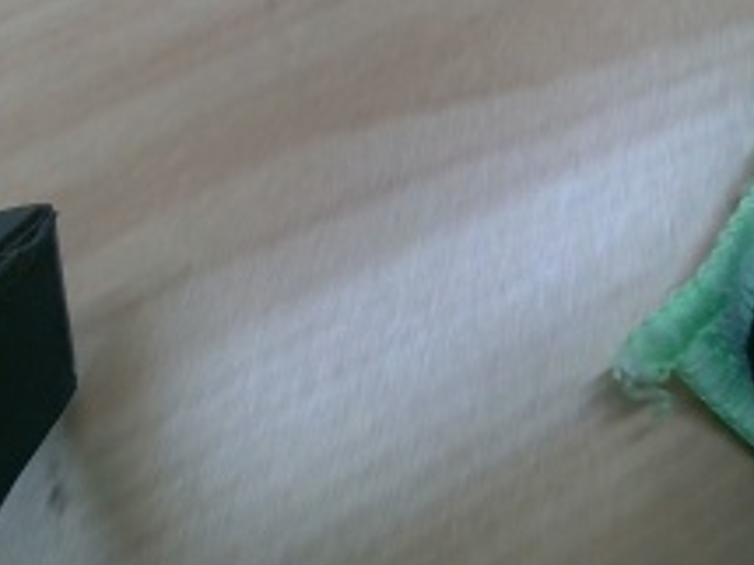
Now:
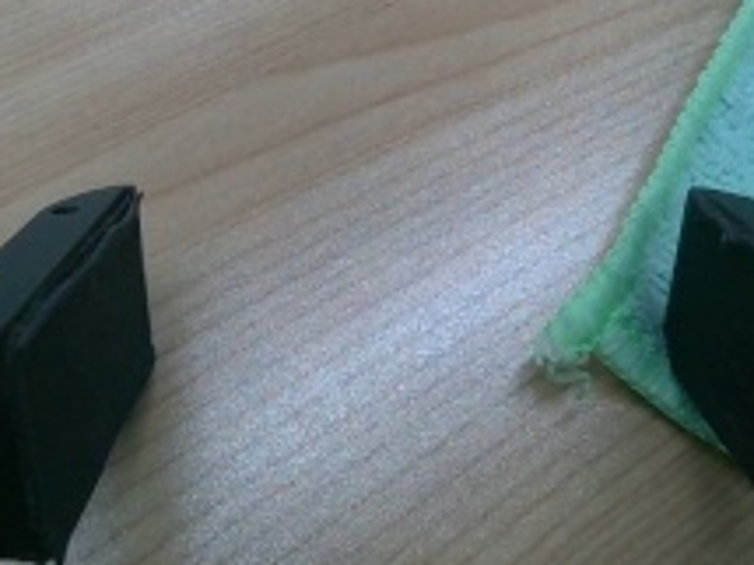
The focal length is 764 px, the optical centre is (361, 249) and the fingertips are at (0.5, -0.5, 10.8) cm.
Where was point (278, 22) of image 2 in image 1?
[340, 67]
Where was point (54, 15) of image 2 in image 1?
[104, 56]
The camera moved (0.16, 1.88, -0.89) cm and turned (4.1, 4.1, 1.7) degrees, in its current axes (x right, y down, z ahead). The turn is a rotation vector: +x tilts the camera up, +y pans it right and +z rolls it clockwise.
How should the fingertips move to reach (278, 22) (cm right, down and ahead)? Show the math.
Match in image 1: (340, 67)
Lens distortion: small
Corrected for the turn = (340, 67) rotated by (-4.1, -4.1, -1.7) degrees = (281, 125)
Parallax in y = 125 − 22 = 103 px
Pixels from centre = 125 − 249 = -124 px
Depth = (focal length × move down − pixels from centre × move ahead) ÷ parallax = (764 × 1.88 − (-124) × (-0.89)) ÷ 103 = (1436.32 − 110.36) ÷ 103 = 1325.96 ÷ 103 = 12.9 cm
Right of the camera = (x − centre x) × depth ÷ focal length = (278 − 361) × 12.9 ÷ 764 = -1.4 cm
Down from the camera = (y − centre y) × depth ÷ focal length = (22 − 249) × 12.9 ÷ 764 = -3.8 cm
Offset = (right, down, depth) − fingertips = (-1.4, -3.8, 12.9) − (0.5, -0.5, 10.8) = (-1.9, -3.3, 2.1) cm
Between the fingers? no
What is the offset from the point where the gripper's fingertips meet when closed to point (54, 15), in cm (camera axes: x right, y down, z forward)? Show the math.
Match in image 1: (104, 56)
Lens distortion: small
Corrected for the turn = (104, 56) rotated by (-4.1, -4.1, -1.7) degrees = (41, 117)
Parallax in y = 117 − 15 = 102 px
Pixels from centre = 117 − 249 = -132 px
Depth = (focal length × move down − pixels from centre × move ahead) ÷ parallax = (764 × 1.88 − (-132) × (-0.89)) ÷ 102 = (1436.32 − 117.48) ÷ 102 = 1318.84 ÷ 102 = 12.9 cm
Right of the camera = (x − centre x) × depth ÷ focal length = (54 − 361) × 12.9 ÷ 764 = -5.2 cm
Down from the camera = (y − centre y) × depth ÷ focal length = (15 − 249) × 12.9 ÷ 764 = -4.0 cm
Offset = (right, down, depth) − fingertips = (-5.2, -4.0, 12.9) − (0.5, -0.5, 10.8) = (-5.7, -3.5, 2.1) cm
Between the fingers? no
